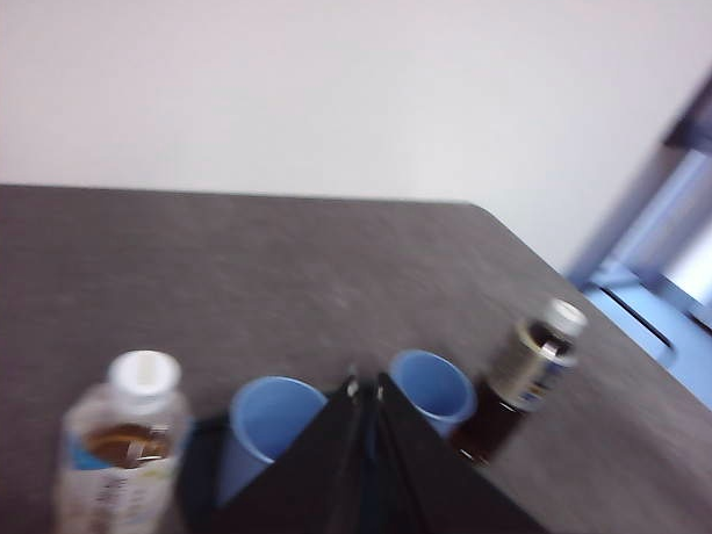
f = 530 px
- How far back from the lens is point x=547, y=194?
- 1.416 metres
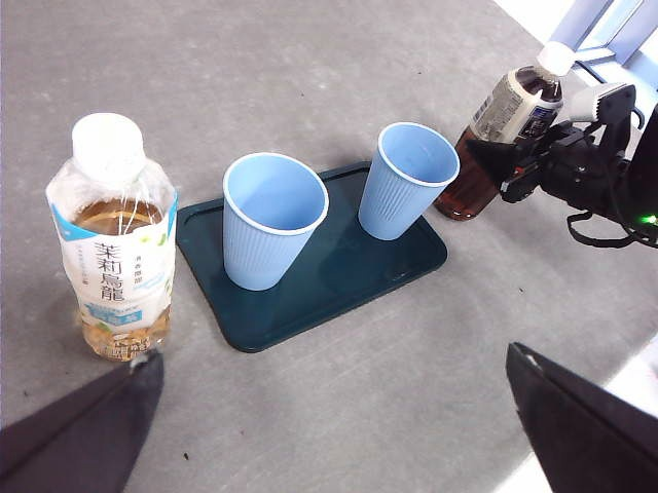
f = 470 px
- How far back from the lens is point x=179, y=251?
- 0.439 metres
